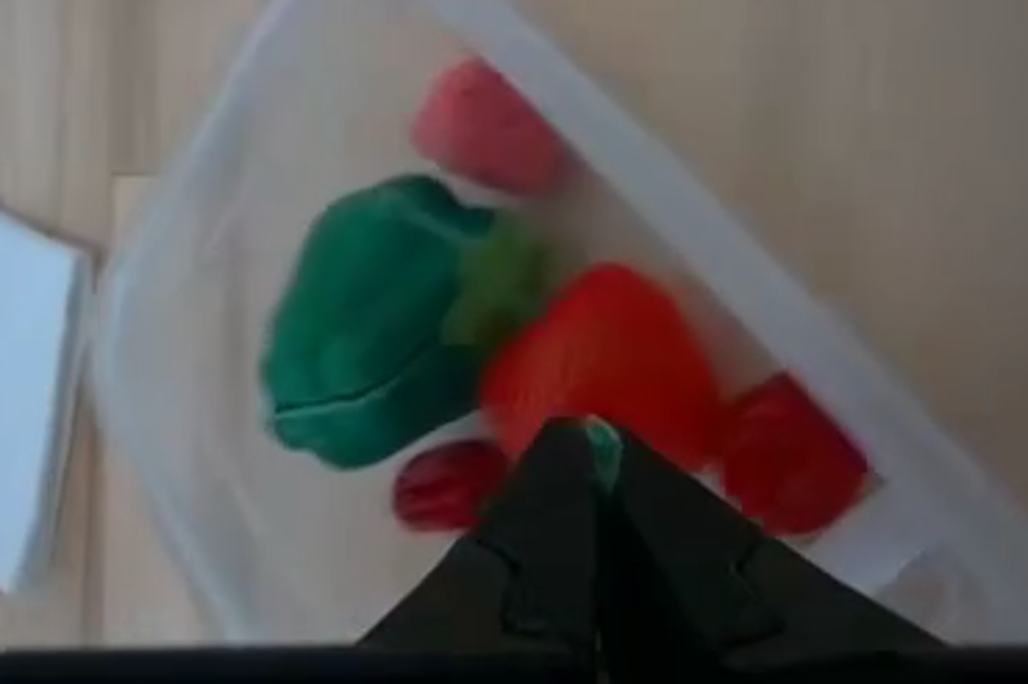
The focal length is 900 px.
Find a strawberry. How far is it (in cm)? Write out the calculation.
Pixel: (604, 360)
Opposite edges: (494, 356), (713, 370)
Size in pixels = √((713 - 494)² + (370 - 356)²) = 219 px
Physical size ≈ 4.0 cm
Distance = focal length · physical size / size in pixels = 900 · 4.0 / 219 = 16.4 cm
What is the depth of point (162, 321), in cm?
26.5
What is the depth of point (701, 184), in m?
0.18
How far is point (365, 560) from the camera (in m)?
0.22
